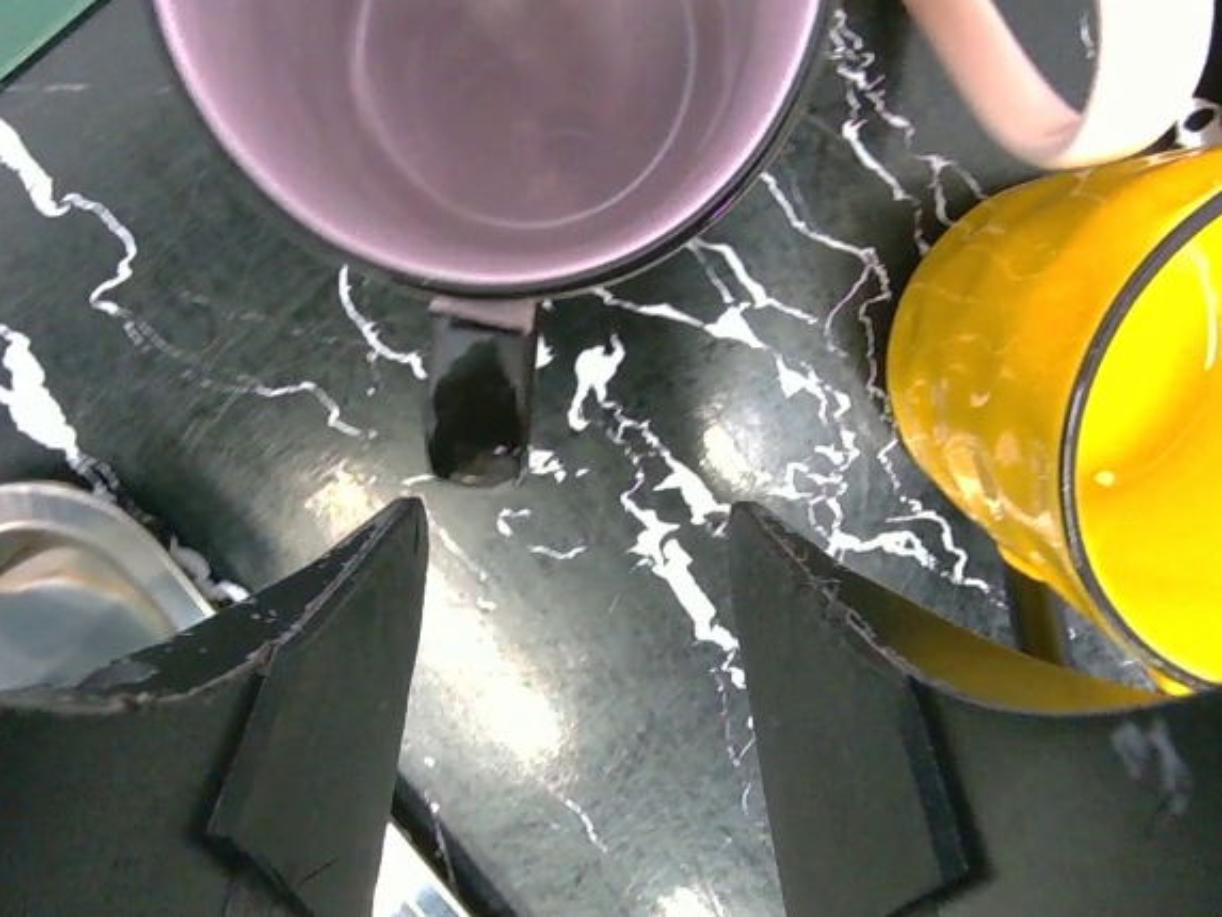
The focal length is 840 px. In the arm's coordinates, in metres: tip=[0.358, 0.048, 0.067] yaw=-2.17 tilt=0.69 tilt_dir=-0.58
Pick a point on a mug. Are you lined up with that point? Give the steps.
Mug: pixel (504, 94)
Spot straight below the gripper: (582, 450)
Gap right in the picture ≈ -0.017 m
Gap up in the picture ≈ 0.083 m
Picture right, in the arm's axes = (cos(yaw), sin(yaw)) = (cos(-2.17), sin(-2.17)) = (-0.564, -0.826)
Picture up, in the arm's axes = (-sin(yaw), cos(yaw)) = (0.826, -0.564)
Move = gap right × picture right + gap up × picture up = -0.017 × (-0.564, -0.826) + 0.083 × (0.826, -0.564) = (0.078, -0.033) m
Goal = tip + move = (0.358, 0.048) + (0.078, -0.033) = (0.436, 0.015) m
Distance to move = √(0.078² + (-0.033)²) = 0.085 m
Lined up (within 0.02 m)? 0.085 ≥ 0.02, so no
